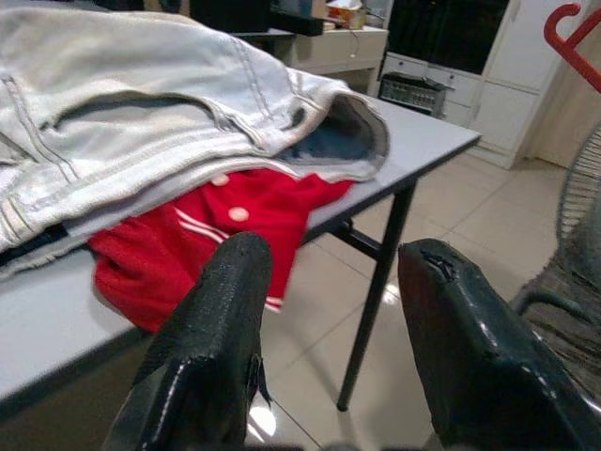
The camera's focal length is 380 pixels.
> What is the distance between the camera and the spot at pixel (291, 45)?
[A] 1.12 m
[B] 2.02 m
A
> Work out how far the spot at pixel (155, 59) is from the camera's viewpoint.
[A] 0.49 m
[B] 0.23 m
[C] 0.34 m
[D] 0.72 m
C
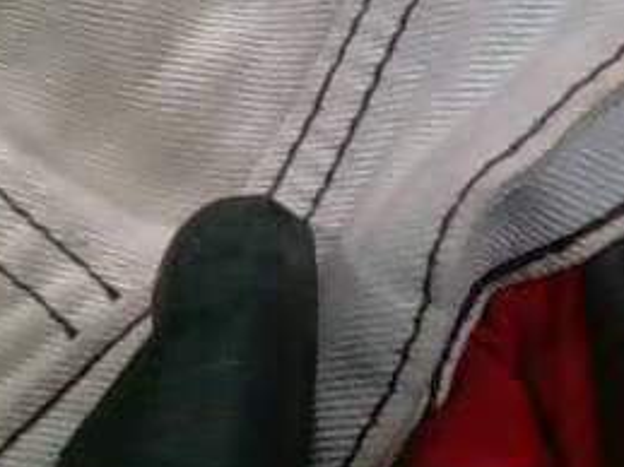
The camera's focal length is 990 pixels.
> What is the distance between the camera and the spot at pixel (598, 249)?
[A] 0.09 m
[B] 0.05 m
A
> Work out how far the spot at pixel (181, 121) is from the camera's viewpoint.
[A] 0.31 m
[B] 0.11 m
[C] 0.18 m
[D] 0.06 m
B
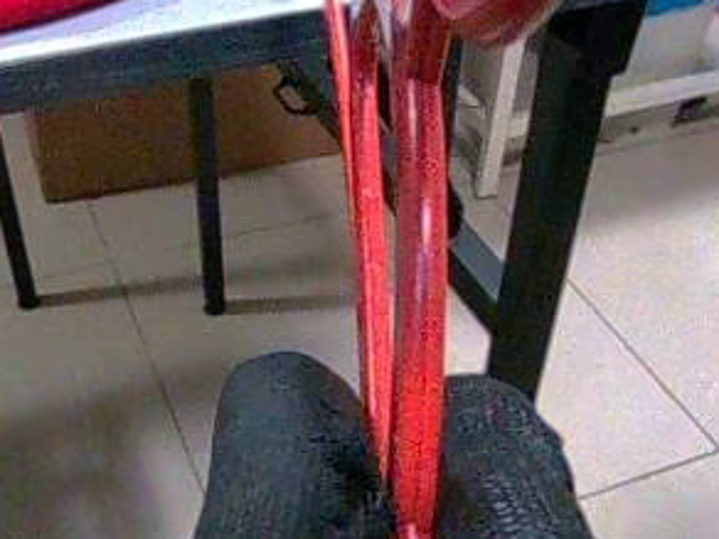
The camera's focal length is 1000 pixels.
> What is the distance between the camera and the spot at pixel (301, 486)?
[A] 0.04 m
[B] 0.07 m
[C] 0.11 m
B
> Work out how far the spot at pixel (707, 419) is from the camera's viewpoint.
[A] 0.38 m
[B] 0.77 m
[C] 1.09 m
[D] 0.54 m
C
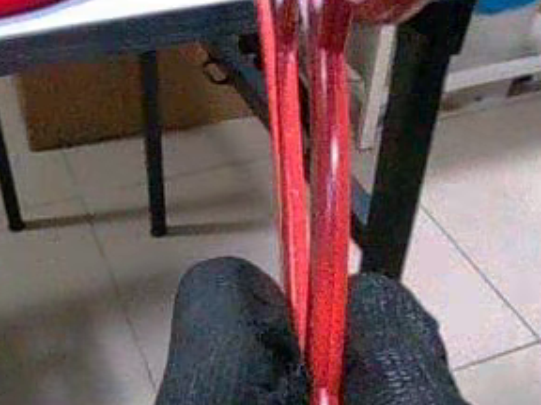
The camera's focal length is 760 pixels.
> What is the distance between the camera and the spot at pixel (153, 98)?
[A] 0.62 m
[B] 1.03 m
B
> Work out how far the spot at pixel (402, 145) is from the camera's viewpoint.
[A] 0.47 m
[B] 0.23 m
A
